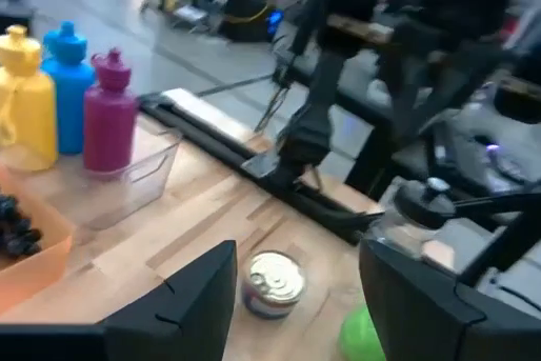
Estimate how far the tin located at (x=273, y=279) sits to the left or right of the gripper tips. 0.8 centimetres left
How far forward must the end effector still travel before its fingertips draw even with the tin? About 28.2 centimetres
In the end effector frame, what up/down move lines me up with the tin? 20.2 centimetres down
